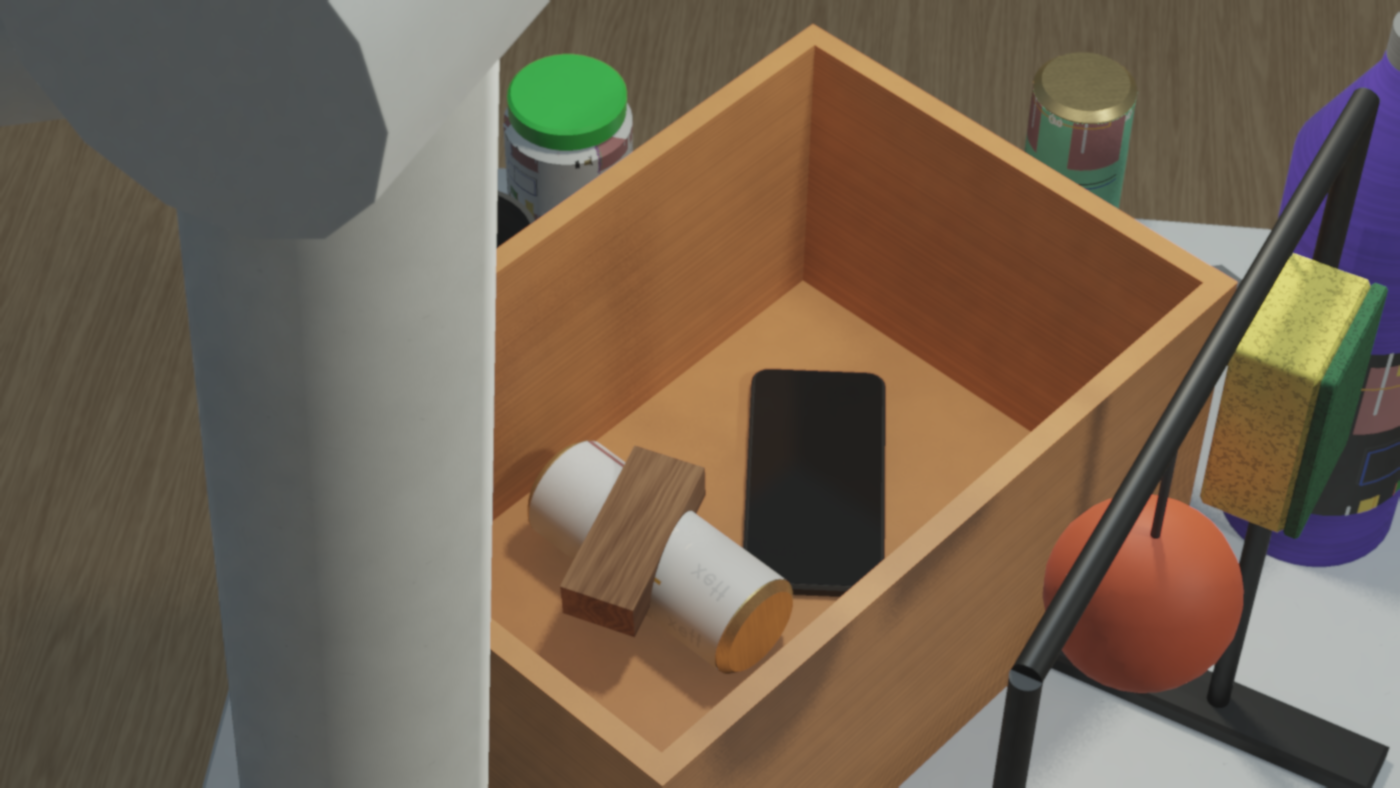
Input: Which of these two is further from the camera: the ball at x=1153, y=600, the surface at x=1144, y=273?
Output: The surface at x=1144, y=273
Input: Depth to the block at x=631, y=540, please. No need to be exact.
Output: Roughly 1.3 m
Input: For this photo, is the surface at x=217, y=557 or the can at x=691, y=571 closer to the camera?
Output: The surface at x=217, y=557
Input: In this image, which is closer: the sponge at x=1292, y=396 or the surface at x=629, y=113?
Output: The sponge at x=1292, y=396
